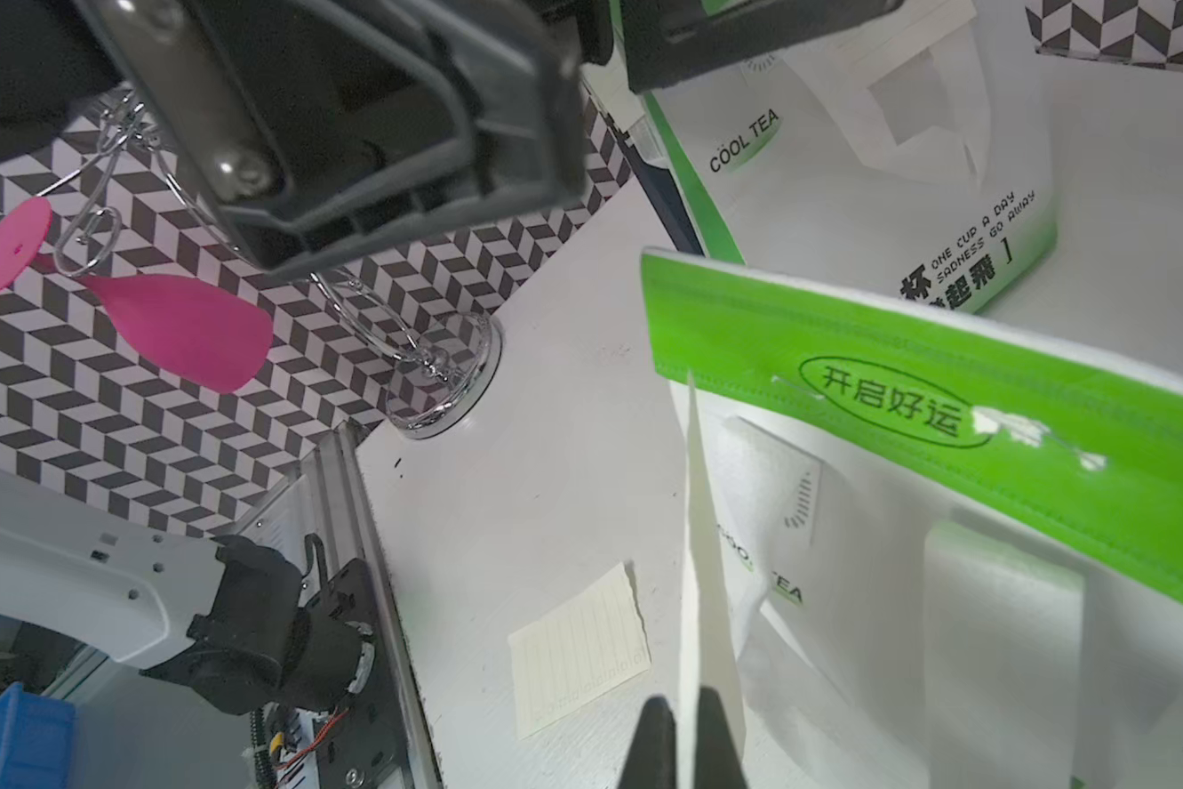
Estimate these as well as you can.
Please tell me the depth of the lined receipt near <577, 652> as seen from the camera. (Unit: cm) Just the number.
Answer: 39.7
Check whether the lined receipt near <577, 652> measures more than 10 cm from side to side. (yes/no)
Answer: No
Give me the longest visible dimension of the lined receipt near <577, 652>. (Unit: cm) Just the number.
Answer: 9.8
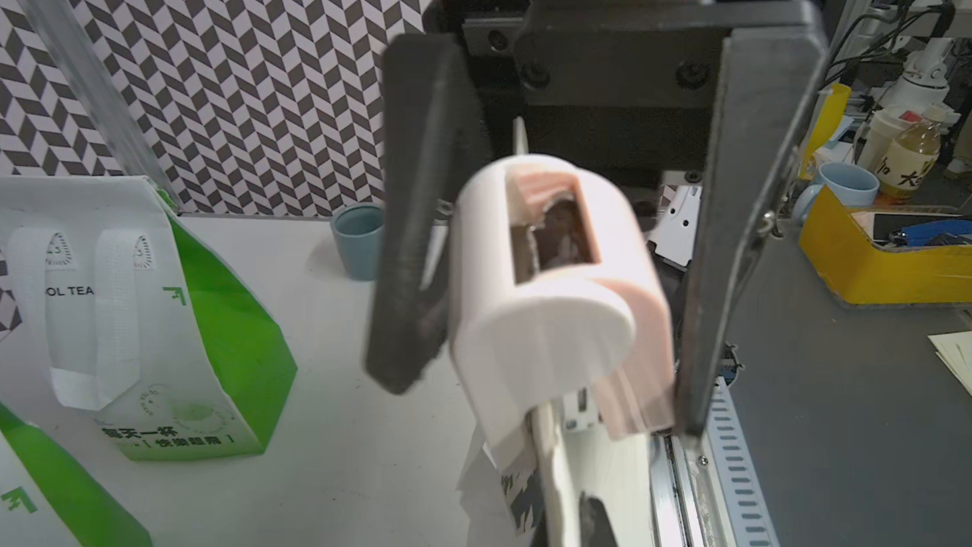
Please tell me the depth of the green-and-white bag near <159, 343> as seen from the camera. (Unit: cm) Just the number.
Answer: 34.7
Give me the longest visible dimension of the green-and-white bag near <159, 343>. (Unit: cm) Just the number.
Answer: 25.3
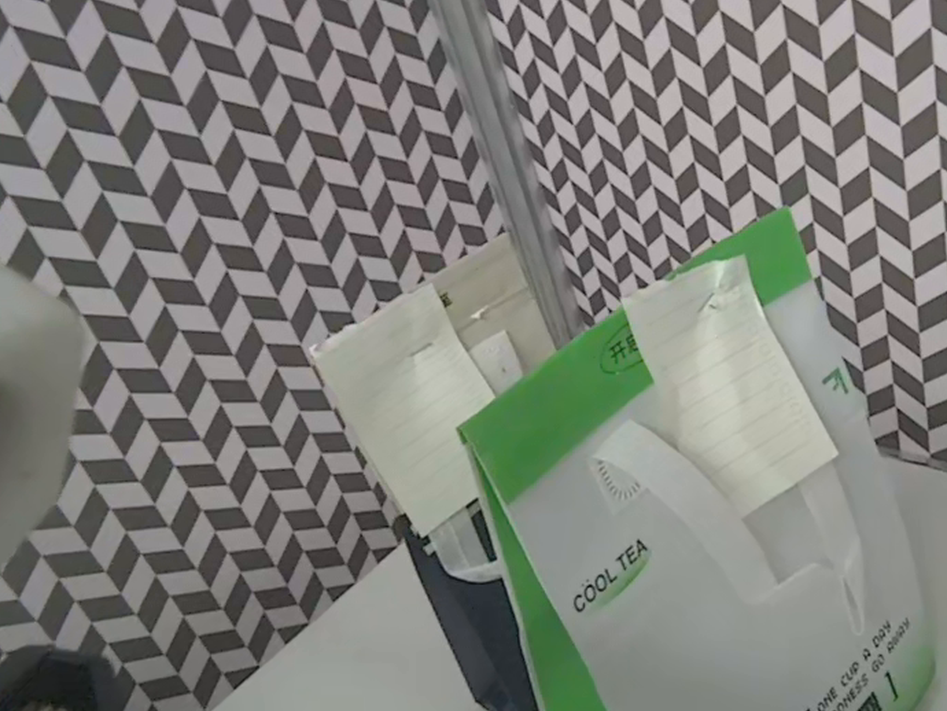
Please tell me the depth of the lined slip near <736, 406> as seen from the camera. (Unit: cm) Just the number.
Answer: 41.5
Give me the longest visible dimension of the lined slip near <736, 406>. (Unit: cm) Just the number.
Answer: 10.1
